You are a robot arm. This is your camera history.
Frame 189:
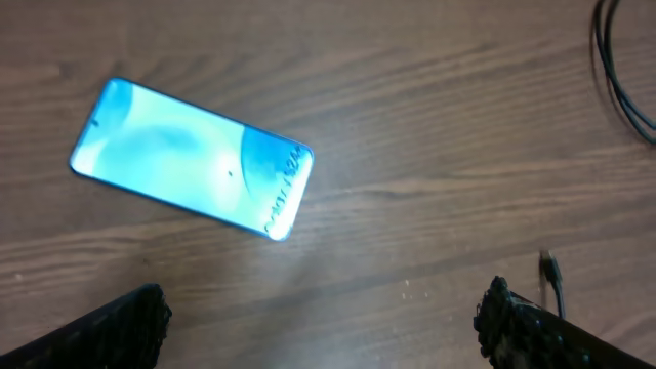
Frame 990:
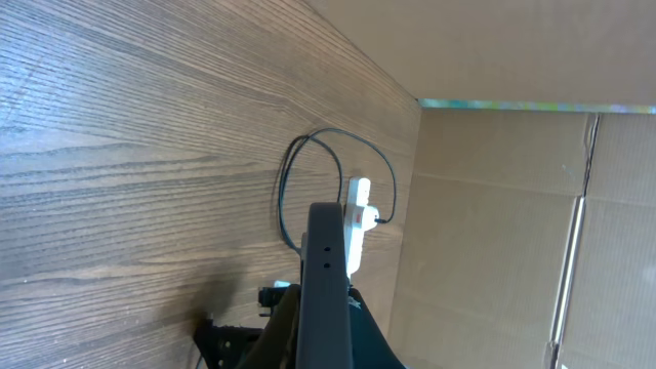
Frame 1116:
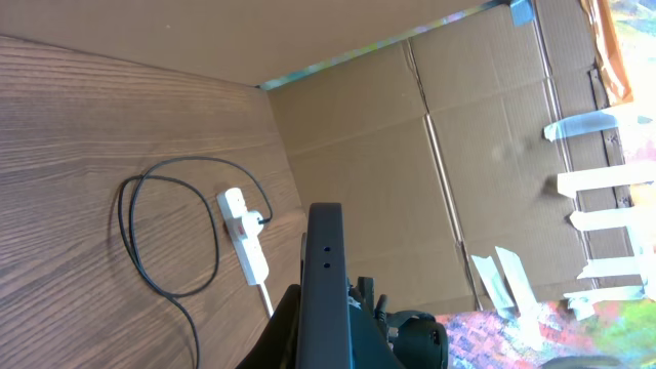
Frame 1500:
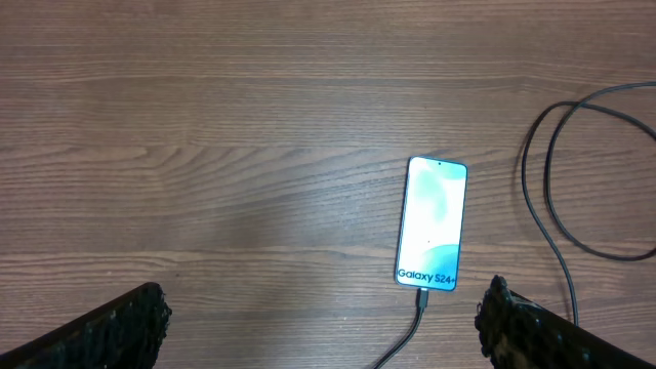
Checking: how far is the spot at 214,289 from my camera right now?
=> 38.1 centimetres
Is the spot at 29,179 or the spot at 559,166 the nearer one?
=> The spot at 29,179
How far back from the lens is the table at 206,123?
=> 40.4 centimetres
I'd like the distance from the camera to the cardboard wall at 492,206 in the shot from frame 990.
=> 93.1 centimetres
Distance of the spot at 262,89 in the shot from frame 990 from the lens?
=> 46.3 centimetres
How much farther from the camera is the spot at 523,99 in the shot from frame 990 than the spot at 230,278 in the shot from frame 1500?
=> 45.3 centimetres
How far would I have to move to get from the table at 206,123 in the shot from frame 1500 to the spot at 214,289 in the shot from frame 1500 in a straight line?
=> 19.7 centimetres
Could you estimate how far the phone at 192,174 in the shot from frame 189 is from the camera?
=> 23.9 centimetres
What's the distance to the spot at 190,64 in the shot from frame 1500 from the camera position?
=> 41.2 centimetres
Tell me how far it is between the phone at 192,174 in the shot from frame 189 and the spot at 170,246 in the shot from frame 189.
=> 5.4 centimetres
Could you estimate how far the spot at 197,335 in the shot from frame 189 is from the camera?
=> 23.4 centimetres
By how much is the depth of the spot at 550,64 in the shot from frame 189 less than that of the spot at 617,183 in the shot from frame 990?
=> 45.5 centimetres
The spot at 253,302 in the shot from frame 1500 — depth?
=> 38.3 centimetres
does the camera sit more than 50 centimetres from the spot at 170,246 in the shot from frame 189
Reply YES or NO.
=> NO
